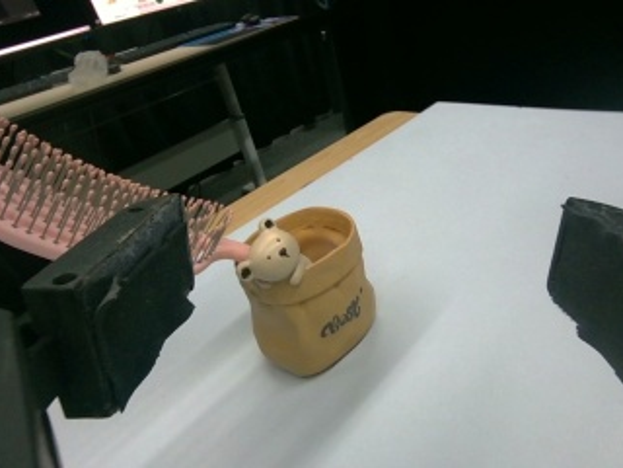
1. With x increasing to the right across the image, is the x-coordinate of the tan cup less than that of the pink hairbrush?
no
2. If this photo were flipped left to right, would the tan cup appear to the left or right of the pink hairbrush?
left
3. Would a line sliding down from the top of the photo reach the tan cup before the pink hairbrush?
no
